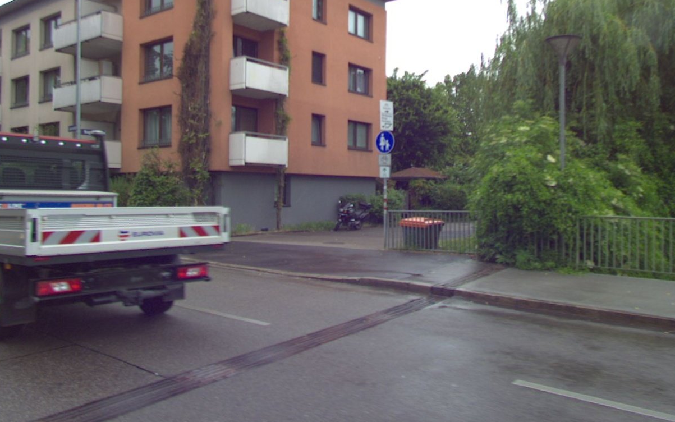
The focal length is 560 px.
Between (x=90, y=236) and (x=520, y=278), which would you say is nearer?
(x=90, y=236)

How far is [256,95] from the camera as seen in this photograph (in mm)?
21683

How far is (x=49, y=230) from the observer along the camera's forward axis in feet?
14.5

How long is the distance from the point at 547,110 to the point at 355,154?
1479 centimetres

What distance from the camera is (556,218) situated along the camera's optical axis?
33.9 ft

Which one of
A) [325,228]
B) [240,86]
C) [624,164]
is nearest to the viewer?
[624,164]

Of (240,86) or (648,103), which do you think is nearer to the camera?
(648,103)

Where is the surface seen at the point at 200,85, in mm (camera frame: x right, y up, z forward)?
(-5215, 4638, 21006)

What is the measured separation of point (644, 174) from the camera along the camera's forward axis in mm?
11480

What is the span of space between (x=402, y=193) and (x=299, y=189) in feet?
40.2

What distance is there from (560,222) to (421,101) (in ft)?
101

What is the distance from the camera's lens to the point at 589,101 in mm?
13089

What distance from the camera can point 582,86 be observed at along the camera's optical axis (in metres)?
13.2

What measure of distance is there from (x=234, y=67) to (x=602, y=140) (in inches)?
516

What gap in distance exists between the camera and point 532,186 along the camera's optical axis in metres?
10.4

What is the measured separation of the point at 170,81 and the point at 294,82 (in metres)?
5.10

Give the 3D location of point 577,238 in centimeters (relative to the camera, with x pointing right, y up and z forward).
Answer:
(438, -48, 1028)

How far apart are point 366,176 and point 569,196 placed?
58.8ft

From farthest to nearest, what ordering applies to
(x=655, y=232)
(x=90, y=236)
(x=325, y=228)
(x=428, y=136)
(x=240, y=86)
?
1. (x=428, y=136)
2. (x=325, y=228)
3. (x=240, y=86)
4. (x=655, y=232)
5. (x=90, y=236)

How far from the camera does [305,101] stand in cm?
2427

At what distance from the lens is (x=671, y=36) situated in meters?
12.8

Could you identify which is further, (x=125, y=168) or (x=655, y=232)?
(x=655, y=232)

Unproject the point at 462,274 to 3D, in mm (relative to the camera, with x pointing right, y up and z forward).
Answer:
(2255, -1099, 10211)
